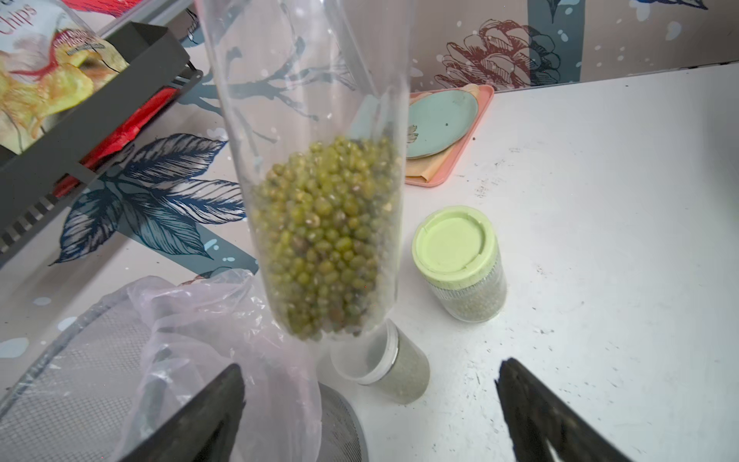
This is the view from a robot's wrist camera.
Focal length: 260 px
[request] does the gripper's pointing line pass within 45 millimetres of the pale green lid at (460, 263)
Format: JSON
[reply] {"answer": false}
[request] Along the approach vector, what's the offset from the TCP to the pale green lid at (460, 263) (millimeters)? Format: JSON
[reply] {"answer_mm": 135}
